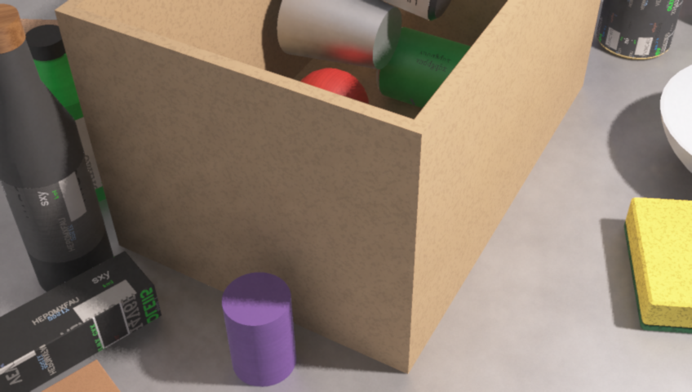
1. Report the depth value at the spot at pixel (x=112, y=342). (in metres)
0.659 meters
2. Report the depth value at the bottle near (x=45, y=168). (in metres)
0.605 meters
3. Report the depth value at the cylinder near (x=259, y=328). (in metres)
0.587 meters
